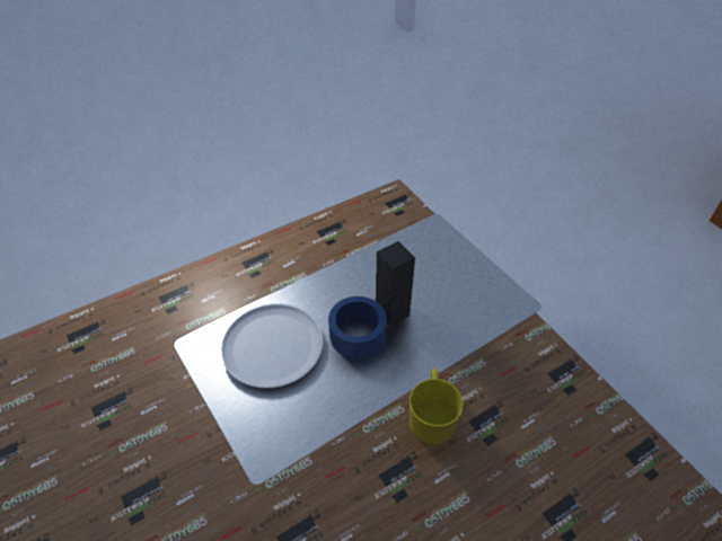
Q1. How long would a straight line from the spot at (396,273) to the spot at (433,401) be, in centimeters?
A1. 22cm.

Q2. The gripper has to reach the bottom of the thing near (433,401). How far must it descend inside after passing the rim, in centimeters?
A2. 6cm.

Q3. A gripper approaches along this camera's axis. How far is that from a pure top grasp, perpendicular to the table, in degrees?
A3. 42°.

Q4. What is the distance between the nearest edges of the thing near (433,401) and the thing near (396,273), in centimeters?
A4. 13cm.

